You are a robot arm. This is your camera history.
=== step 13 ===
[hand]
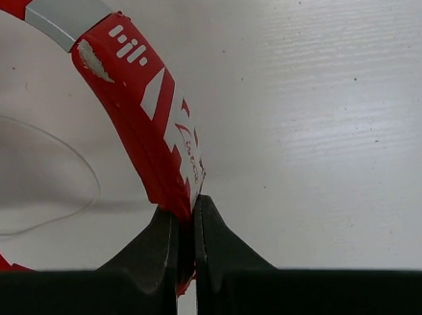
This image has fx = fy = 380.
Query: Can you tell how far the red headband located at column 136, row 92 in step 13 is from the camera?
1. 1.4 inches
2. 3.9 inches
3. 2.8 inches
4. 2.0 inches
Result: 2. 3.9 inches
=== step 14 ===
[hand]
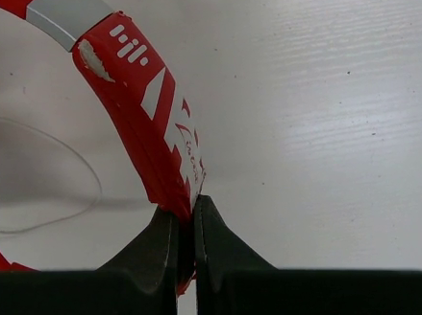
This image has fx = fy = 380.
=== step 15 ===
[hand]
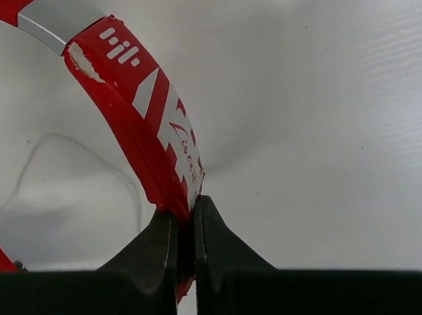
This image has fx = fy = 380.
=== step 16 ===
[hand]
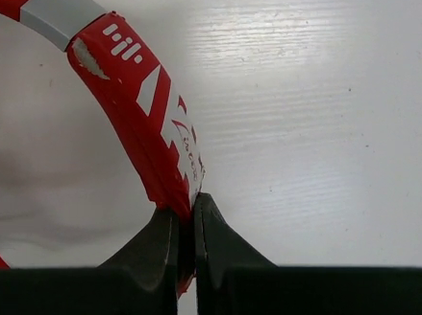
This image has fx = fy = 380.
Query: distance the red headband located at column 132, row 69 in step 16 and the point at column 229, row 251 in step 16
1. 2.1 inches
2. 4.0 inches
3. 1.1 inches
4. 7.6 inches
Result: 1. 2.1 inches
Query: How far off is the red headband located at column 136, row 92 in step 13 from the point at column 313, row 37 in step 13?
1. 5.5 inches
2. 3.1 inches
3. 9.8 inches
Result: 1. 5.5 inches
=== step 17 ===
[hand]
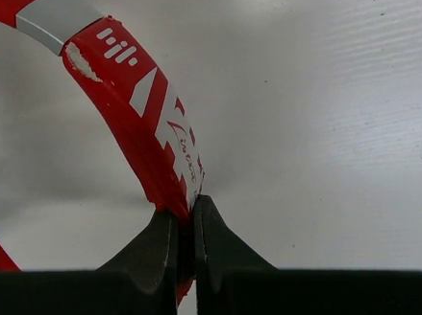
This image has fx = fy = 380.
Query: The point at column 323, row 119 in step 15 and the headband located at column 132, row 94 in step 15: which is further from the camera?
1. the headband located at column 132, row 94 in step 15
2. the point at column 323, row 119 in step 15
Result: 2. the point at column 323, row 119 in step 15
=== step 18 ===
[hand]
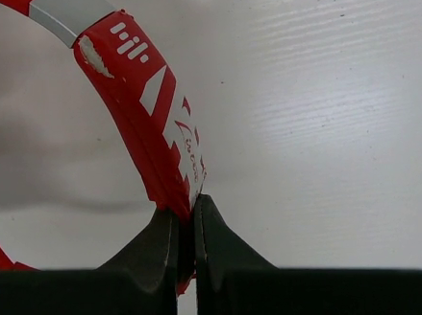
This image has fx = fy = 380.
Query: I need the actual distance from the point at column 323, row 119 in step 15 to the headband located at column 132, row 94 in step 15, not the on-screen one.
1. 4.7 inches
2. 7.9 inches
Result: 2. 7.9 inches
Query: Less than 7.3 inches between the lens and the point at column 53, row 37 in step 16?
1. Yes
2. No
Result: 1. Yes
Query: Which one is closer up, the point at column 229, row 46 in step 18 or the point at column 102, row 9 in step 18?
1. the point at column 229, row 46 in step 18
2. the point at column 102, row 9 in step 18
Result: 2. the point at column 102, row 9 in step 18
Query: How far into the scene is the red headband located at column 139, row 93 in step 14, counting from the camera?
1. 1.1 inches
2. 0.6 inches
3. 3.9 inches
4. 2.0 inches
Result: 3. 3.9 inches
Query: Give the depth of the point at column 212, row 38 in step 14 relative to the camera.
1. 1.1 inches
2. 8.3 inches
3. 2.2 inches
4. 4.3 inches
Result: 2. 8.3 inches
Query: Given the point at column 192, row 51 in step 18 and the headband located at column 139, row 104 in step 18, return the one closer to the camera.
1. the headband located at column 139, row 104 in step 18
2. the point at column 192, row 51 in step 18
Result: 1. the headband located at column 139, row 104 in step 18
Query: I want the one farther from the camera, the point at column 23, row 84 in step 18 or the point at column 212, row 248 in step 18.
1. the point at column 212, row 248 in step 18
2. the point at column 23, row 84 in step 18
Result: 2. the point at column 23, row 84 in step 18
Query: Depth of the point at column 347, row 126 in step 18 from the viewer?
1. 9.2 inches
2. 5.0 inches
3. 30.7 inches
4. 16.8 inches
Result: 1. 9.2 inches
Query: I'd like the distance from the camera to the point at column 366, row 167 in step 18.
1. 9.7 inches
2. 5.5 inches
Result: 1. 9.7 inches
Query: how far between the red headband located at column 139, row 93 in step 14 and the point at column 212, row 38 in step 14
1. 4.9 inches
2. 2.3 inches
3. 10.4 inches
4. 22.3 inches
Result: 1. 4.9 inches
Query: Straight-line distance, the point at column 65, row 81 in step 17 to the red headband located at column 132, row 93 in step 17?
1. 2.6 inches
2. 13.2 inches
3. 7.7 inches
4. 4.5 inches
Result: 3. 7.7 inches
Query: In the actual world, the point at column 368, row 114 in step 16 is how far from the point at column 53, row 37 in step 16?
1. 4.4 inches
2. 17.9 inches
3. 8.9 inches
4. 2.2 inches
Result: 3. 8.9 inches
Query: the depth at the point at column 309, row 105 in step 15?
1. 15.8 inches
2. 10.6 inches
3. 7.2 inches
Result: 2. 10.6 inches
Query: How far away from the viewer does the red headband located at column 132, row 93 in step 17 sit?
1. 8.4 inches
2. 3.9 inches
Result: 2. 3.9 inches
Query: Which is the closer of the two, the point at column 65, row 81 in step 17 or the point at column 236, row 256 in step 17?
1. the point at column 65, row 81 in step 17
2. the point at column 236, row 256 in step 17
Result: 2. the point at column 236, row 256 in step 17
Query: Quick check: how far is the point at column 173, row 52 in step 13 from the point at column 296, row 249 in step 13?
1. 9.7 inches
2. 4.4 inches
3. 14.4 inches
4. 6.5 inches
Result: 4. 6.5 inches
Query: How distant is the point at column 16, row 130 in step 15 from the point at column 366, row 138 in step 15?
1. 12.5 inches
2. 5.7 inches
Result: 1. 12.5 inches
